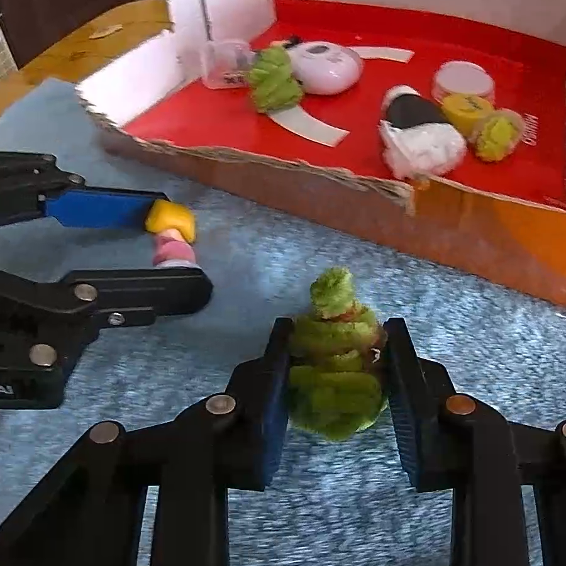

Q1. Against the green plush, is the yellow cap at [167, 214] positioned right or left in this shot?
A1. left

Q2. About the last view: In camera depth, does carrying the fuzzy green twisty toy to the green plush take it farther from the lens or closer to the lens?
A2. farther

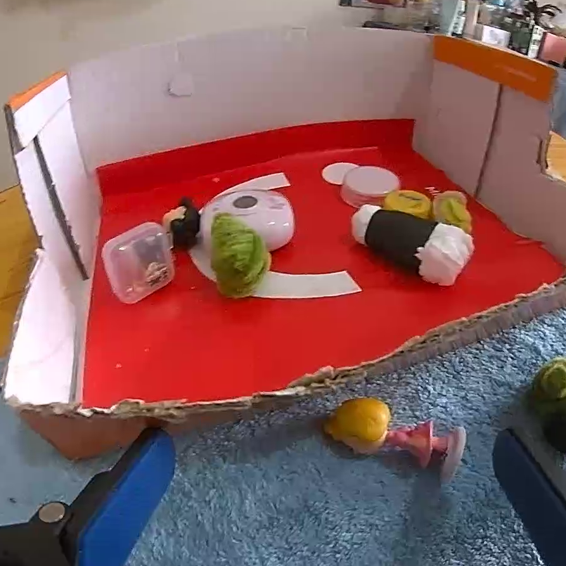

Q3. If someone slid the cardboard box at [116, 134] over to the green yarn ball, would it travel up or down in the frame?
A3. down

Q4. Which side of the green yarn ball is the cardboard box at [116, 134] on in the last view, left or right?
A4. left

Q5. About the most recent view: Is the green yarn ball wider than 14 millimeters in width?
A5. yes

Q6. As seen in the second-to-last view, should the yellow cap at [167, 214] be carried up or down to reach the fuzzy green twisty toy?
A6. down

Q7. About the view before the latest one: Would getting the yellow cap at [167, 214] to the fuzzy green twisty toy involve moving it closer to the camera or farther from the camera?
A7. closer

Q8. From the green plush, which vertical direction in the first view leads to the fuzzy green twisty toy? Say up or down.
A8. down

